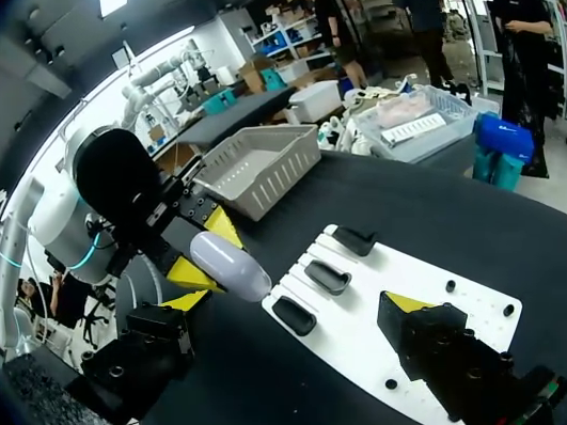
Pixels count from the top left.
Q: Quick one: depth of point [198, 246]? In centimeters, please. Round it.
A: Estimated at 13 cm.
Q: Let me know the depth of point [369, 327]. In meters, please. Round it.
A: Its depth is about 0.21 m.
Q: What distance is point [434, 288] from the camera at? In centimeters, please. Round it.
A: The camera is 20 cm from point [434, 288].
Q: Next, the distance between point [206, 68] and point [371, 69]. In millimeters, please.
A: Around 2865 mm, point to point.
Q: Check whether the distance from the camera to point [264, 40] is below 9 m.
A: yes
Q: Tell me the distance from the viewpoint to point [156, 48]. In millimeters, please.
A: Around 3147 mm.
